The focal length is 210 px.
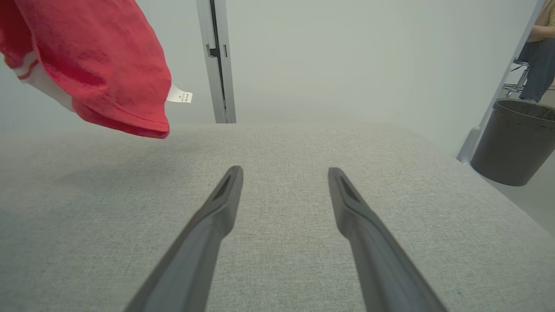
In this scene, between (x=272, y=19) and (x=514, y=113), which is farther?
(x=514, y=113)

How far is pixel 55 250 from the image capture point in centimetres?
19.9

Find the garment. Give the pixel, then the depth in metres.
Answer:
(99, 65), 0.190 metres

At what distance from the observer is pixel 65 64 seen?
17.3 centimetres

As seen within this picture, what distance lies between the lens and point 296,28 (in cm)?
64.5

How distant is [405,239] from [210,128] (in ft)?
1.244

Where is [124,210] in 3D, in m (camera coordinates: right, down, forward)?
(-0.174, 0.064, 0.241)

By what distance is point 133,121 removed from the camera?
0.734 feet

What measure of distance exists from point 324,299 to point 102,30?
30.7 centimetres

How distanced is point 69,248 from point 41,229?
54 mm

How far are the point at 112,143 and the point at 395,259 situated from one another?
1.515 feet

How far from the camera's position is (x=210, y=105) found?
75.7cm

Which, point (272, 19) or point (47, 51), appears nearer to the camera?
point (47, 51)

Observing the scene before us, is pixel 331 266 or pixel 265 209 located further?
pixel 265 209

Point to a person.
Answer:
(539, 43)

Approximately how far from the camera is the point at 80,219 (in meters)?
0.230

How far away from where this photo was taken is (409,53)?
0.694 meters

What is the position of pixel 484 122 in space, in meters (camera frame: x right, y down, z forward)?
(0.839, -0.129, 0.834)

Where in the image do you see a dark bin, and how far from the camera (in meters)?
(516, 143), 0.780 meters

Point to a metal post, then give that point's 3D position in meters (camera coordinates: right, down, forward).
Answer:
(216, 60), at (-0.194, -0.303, 0.685)

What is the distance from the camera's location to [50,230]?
0.217 meters
